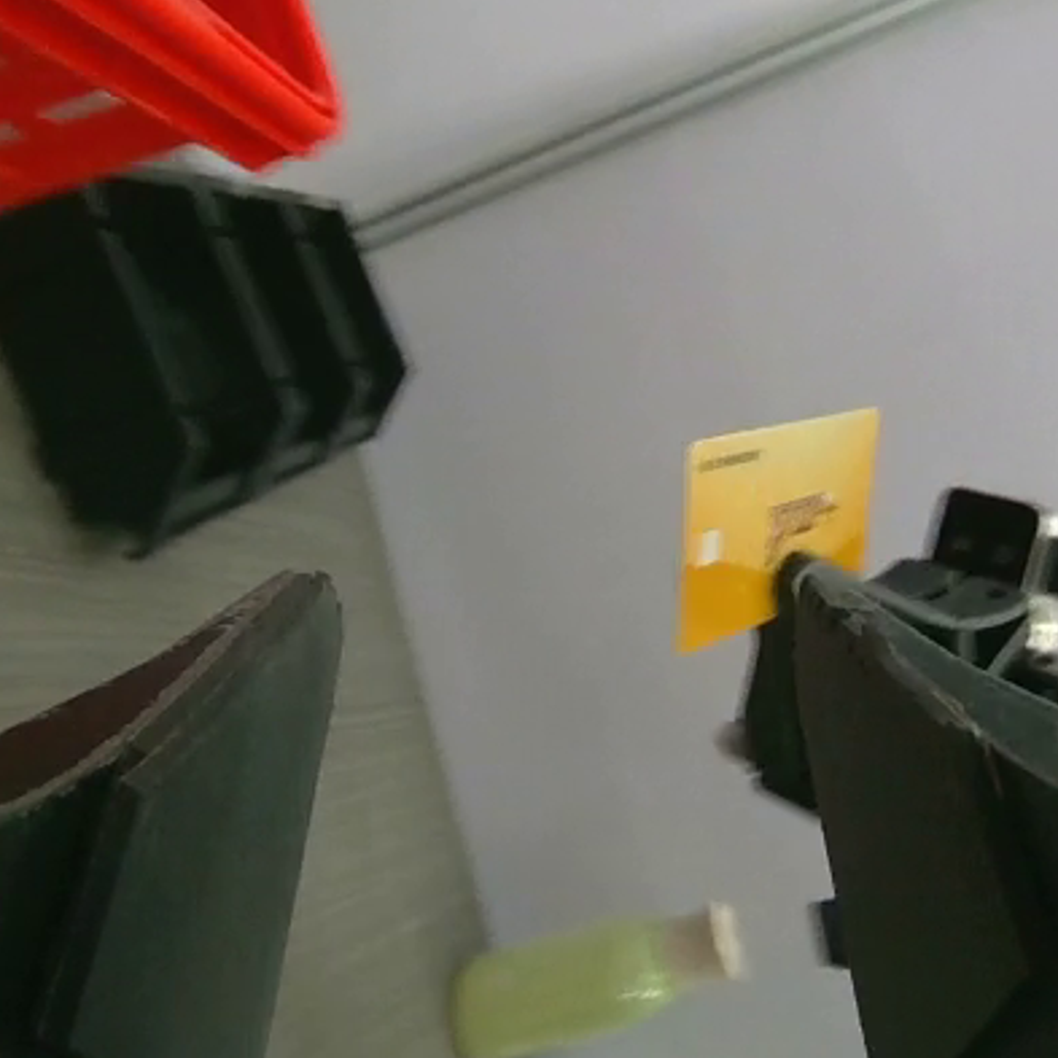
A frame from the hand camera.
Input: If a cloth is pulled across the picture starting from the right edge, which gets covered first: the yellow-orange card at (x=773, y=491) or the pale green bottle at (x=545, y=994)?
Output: the yellow-orange card
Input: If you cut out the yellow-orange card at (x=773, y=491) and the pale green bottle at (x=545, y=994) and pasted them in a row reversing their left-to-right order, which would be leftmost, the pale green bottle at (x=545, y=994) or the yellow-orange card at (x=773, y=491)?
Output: the yellow-orange card
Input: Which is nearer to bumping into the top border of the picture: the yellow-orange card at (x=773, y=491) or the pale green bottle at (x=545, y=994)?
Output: the yellow-orange card
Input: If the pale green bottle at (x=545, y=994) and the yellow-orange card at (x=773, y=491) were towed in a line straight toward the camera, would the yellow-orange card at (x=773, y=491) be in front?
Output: yes
